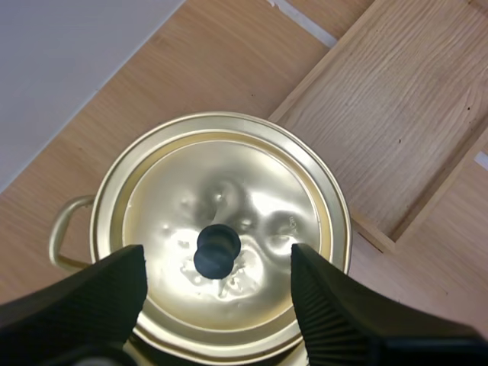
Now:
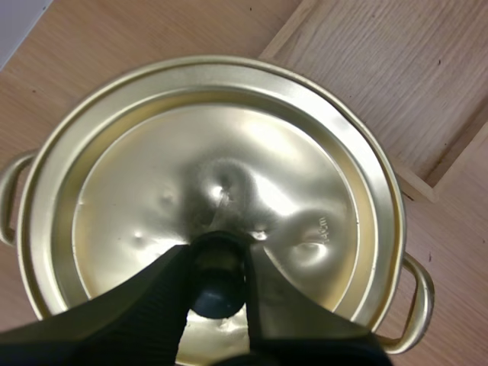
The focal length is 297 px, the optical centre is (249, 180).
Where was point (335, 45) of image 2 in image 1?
[317, 125]
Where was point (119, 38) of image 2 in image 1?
[150, 112]
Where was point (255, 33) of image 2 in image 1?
[254, 113]
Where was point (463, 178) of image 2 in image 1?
[425, 235]
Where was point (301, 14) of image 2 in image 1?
[289, 103]
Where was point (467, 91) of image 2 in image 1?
[423, 164]
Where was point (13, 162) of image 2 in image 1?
[69, 204]
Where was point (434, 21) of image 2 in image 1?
[394, 110]
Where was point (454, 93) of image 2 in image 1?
[412, 165]
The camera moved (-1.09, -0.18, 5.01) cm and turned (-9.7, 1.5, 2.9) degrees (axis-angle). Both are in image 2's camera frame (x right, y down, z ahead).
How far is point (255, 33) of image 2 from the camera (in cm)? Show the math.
In image 1: (254, 113)
Lens distortion: small
Corrected for the turn = (254, 113) rotated by (9.7, -1.5, -2.9) degrees = (241, 58)
Parallax in y = 58 - 33 = 25 px
Pixels from centre = 58 - 180 = -122 px
Depth = (focal length · move down - pixels from centre · move ahead) / parallax = (297 · (-0.18) - (-122) · 5.01) / 25 = (-53.46 - (-611.22)) / 25 = 557.76 / 25 = 22.3 cm
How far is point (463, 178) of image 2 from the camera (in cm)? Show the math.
In image 1: (425, 235)
Lens distortion: small
Corrected for the turn = (425, 235) rotated by (9.7, -1.5, -2.9) degrees = (413, 175)
Parallax in x = 413 - 463 = -50 px
Pixels from centre = 413 - 249 = 164 px
Depth = (focal length · move right - pixels from centre · move ahead) / parallax = (297 · (-1.09) - 164 · 5.01) / (-50) = (-323.73 - 821.64) / (-50) = -1145.37 / (-50) = 22.9 cm
